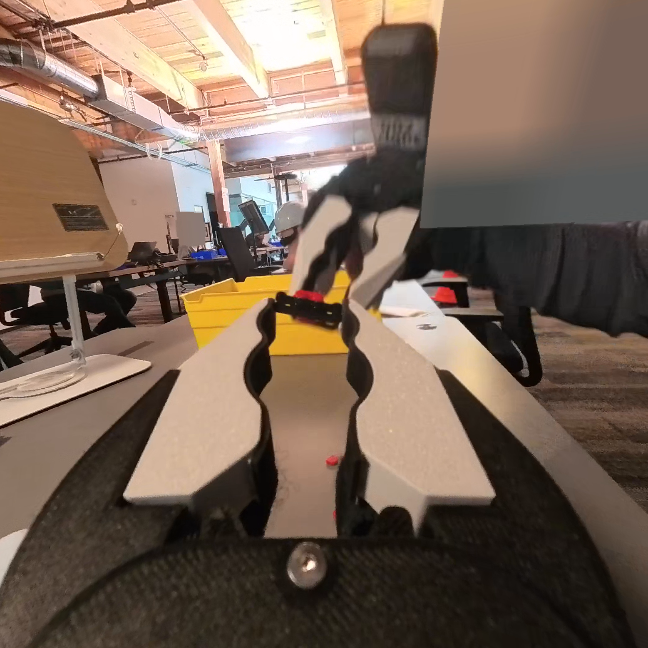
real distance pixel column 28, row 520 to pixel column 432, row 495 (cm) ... 28.4
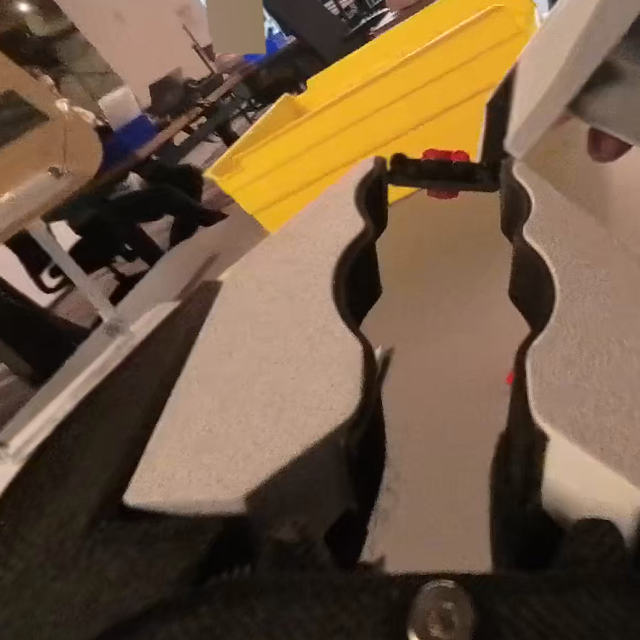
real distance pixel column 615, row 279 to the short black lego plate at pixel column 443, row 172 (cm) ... 6.4
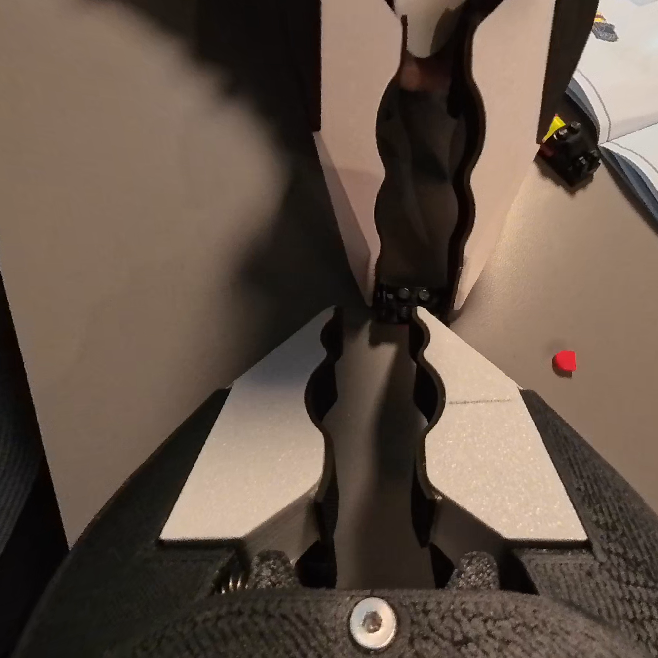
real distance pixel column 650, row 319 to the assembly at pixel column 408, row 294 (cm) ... 10.6
